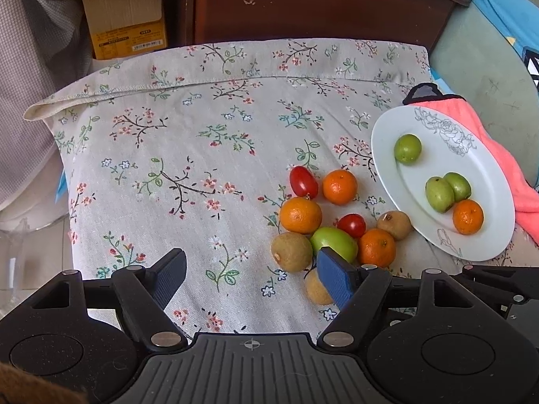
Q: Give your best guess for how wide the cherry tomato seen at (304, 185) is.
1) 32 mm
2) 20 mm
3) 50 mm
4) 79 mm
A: 2) 20 mm
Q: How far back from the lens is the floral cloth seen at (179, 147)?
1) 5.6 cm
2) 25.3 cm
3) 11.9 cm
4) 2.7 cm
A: 2) 25.3 cm
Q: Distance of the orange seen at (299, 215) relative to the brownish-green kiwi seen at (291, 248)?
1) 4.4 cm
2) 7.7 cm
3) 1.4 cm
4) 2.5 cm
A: 4) 2.5 cm
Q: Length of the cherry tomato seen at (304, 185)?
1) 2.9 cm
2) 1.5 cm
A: 1) 2.9 cm
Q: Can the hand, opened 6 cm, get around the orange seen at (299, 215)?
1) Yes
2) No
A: 1) Yes
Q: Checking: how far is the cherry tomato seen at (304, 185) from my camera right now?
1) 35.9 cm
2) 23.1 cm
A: 2) 23.1 cm
